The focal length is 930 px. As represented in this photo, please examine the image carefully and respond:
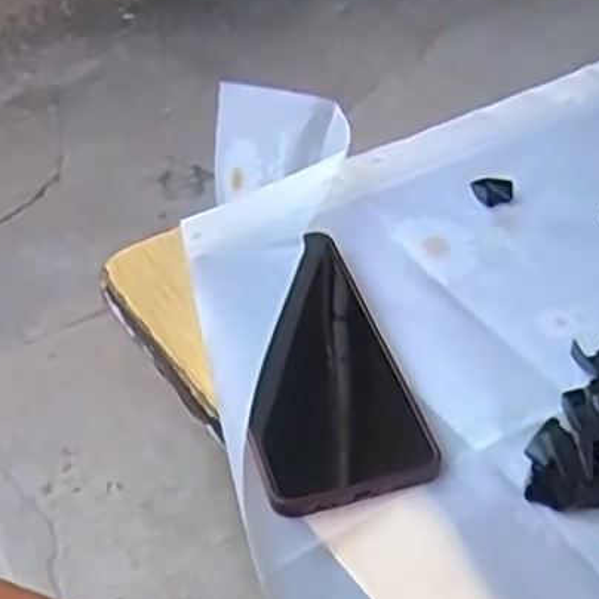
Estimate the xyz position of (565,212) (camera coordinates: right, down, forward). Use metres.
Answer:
(0.152, -0.049, 0.534)

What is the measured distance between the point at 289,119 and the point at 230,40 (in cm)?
87.7

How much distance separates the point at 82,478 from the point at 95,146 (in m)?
0.545

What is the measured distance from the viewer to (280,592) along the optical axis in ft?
1.188

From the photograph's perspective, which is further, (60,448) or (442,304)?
(60,448)

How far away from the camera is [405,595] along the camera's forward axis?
36.3 cm

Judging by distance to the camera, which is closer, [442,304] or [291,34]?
[442,304]

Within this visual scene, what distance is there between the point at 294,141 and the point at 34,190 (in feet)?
2.421

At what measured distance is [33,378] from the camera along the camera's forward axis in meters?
1.049

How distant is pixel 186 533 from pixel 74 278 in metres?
0.395

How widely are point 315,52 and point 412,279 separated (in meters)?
1.068

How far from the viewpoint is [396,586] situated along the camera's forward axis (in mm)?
366

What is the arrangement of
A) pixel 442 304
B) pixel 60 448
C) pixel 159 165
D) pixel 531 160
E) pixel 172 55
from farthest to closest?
pixel 172 55 > pixel 159 165 > pixel 60 448 > pixel 531 160 > pixel 442 304

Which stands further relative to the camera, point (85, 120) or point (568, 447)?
point (85, 120)

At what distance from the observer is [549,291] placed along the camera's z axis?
491 mm

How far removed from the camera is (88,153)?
1317 millimetres

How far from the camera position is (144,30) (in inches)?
59.42

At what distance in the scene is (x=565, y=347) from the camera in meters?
0.459

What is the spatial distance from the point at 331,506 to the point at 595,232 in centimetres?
23.7

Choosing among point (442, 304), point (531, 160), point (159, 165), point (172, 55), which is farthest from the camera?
point (172, 55)

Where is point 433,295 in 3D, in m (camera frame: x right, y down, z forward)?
(0.069, -0.002, 0.483)

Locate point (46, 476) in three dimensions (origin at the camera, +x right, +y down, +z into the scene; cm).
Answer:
(-26.2, 18.4, 96.3)

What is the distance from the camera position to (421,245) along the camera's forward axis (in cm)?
51.1
